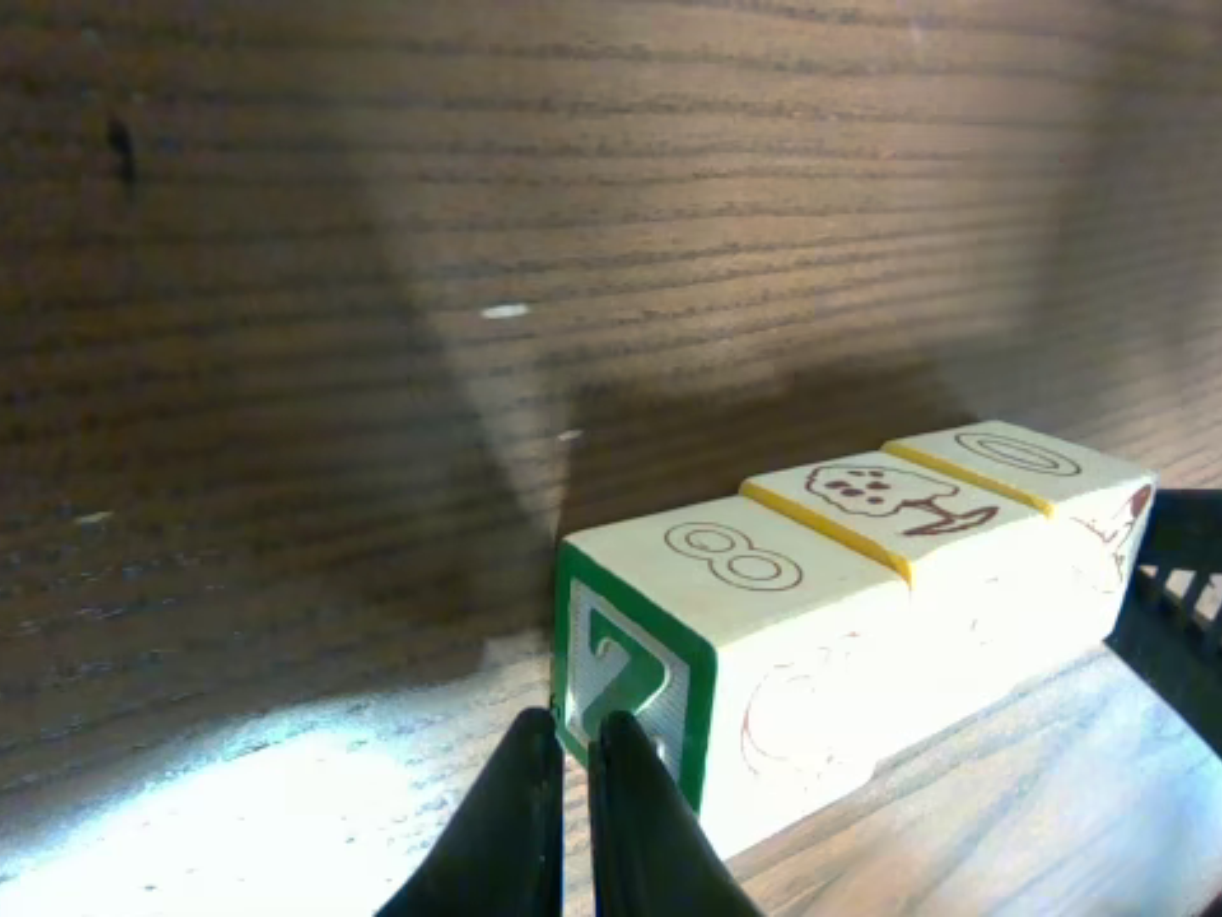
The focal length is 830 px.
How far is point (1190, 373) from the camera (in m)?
0.193
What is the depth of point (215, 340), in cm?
7.4
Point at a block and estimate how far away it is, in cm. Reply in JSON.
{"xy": [731, 632], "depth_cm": 8.3}
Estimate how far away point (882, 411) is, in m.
0.132
